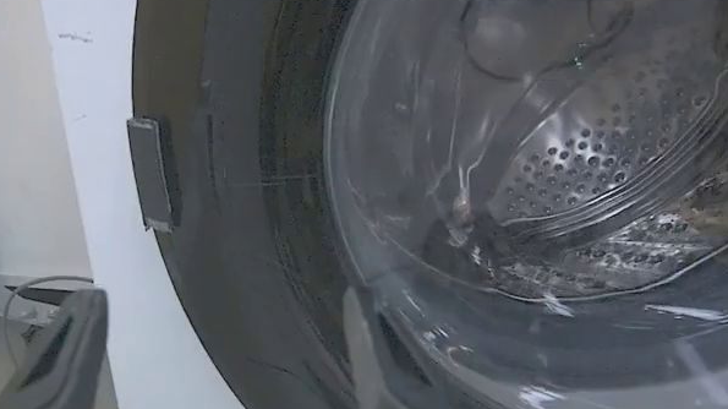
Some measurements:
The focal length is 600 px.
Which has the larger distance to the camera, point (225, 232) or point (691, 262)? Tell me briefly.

Point (691, 262) is further.

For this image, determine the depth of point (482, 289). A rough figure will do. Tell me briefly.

Depth: 400 mm.

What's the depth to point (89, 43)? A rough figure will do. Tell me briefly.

310 mm, roughly.

